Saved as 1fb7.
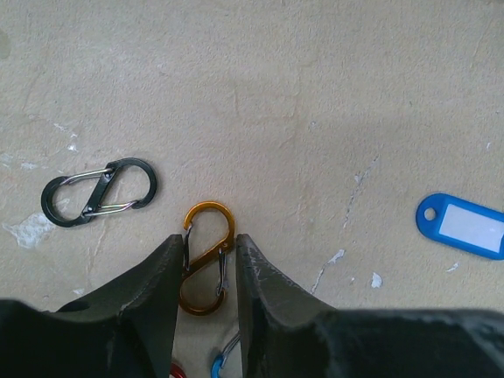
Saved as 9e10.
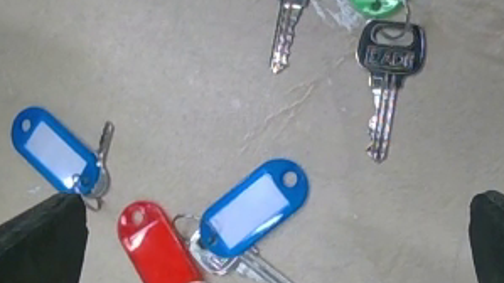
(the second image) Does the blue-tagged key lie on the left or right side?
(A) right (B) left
(B) left

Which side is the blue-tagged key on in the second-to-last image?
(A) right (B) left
(A) right

